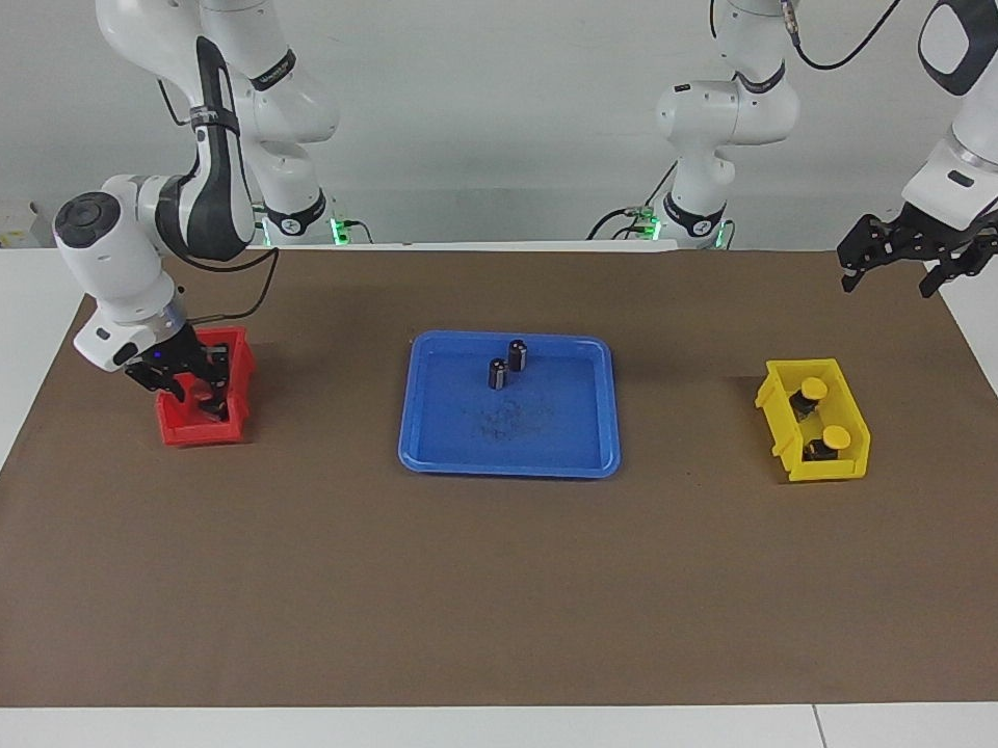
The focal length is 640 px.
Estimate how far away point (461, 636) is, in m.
0.830
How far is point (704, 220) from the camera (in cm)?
129.9
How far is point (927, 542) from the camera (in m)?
0.916
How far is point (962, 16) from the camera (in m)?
0.556
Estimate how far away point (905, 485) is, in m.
0.971
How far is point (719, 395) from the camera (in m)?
1.052
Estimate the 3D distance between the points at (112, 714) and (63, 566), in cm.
22.0
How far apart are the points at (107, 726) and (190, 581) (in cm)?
18.1
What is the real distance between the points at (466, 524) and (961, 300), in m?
1.023
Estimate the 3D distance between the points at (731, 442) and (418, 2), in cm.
119.2
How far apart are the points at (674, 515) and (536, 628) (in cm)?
26.1
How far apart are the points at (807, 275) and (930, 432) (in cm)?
35.6
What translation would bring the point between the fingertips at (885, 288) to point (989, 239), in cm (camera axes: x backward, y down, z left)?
9.1, -3.9, -5.4
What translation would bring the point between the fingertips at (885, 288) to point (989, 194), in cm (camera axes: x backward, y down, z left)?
19.9, -5.6, 3.0
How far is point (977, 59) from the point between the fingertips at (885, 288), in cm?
27.7
